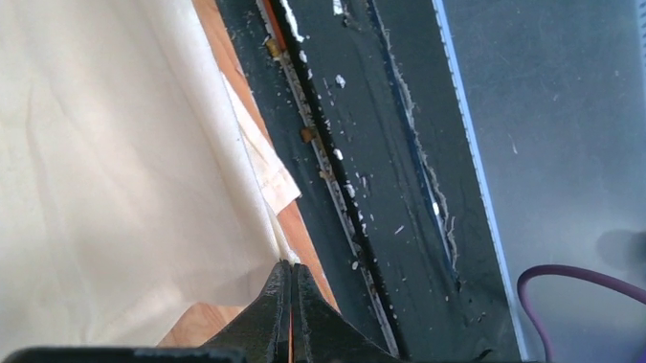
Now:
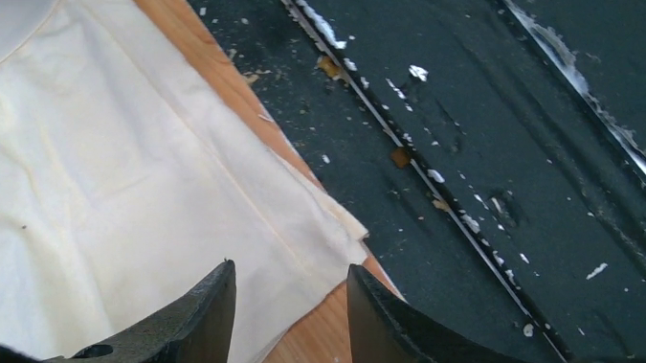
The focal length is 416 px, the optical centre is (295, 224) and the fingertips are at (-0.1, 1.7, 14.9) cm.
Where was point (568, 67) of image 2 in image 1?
[408, 110]
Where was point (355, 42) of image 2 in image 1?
[309, 41]
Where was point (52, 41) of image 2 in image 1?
out of view
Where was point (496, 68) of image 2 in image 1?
[377, 96]
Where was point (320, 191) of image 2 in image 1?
[273, 153]
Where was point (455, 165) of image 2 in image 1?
[349, 150]
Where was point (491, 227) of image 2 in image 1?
[360, 195]
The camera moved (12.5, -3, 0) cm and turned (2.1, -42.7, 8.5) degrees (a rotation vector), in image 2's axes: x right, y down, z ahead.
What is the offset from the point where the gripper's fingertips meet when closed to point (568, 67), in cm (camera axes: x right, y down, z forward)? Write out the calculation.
Match in image 1: (408, 110)
Lens distortion: small
With the camera's turn undone = (408, 110) rotated by (-2.1, 42.7, -8.5) degrees = (903, -15)
Shift in x = 903 - 568 = 335 px
Pixels from centre = 903 - 295 = 608 px
Depth = (focal length × move right - pixels from centre × move ahead) / shift = (416 × 12.5 - 608 × 0) / 335 = (5200 - 0) / 335 = 5200 / 335 = 15.5 cm
Right of the camera = (x - centre x) × depth / focal length = (568 - 295) × 15.5 / 416 = 10.2 cm
Down from the camera = (y - centre y) × depth / focal length = (67 - 224) × 15.5 / 416 = -5.8 cm
Offset = (right, down, depth) - fingertips = (10.2, -5.8, 15.5) - (-0.1, 1.7, 14.9) = (10.3, -7.5, 0.6) cm
Between the fingers? no
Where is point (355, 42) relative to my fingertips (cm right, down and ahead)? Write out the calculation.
Match in image 1: (309, 41)
Lens distortion: small
With the camera's turn undone = (309, 41) rotated by (-2.1, 42.7, -8.5) degrees = (655, -31)
Shift in x = 655 - 355 = 300 px
Pixels from centre = 655 - 295 = 360 px
Depth = (focal length × move right - pixels from centre × move ahead) / shift = (416 × 12.5 - 360 × 0) / 300 = (5200 - 0) / 300 = 5200 / 300 = 17.3 cm
Right of the camera = (x - centre x) × depth / focal length = (355 - 295) × 17.3 / 416 = 2.5 cm
Down from the camera = (y - centre y) × depth / focal length = (42 - 224) × 17.3 / 416 = -7.6 cm
Offset = (right, down, depth) - fingertips = (2.5, -7.6, 17.3) - (-0.1, 1.7, 14.9) = (2.6, -9.3, 2.4) cm
Between the fingers? no
